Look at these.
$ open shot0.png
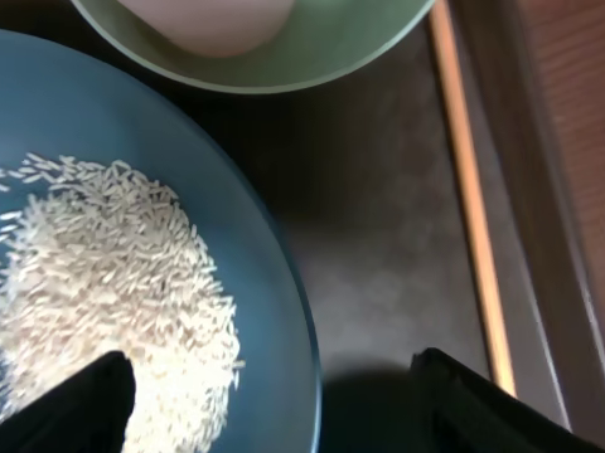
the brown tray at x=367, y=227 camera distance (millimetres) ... 162
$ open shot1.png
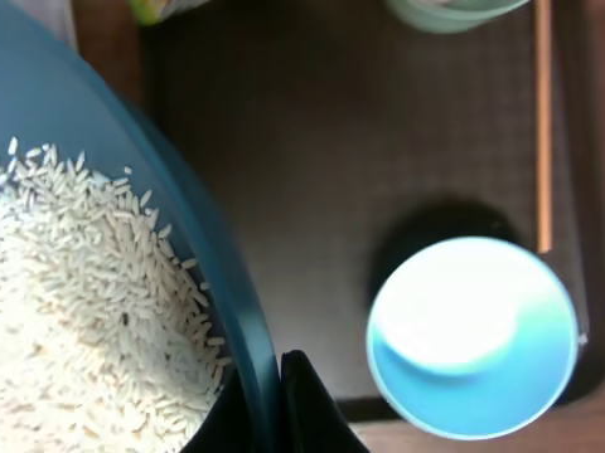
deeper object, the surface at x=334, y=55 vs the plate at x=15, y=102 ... surface at x=334, y=55
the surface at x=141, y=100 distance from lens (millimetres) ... 296
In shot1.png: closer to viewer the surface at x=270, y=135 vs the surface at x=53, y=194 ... surface at x=53, y=194
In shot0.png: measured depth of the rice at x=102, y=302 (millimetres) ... 149
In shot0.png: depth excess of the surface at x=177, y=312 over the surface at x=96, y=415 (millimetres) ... 77
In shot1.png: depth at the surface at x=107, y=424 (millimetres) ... 119
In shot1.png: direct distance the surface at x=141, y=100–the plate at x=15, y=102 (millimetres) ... 205
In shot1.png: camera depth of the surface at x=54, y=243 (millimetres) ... 120
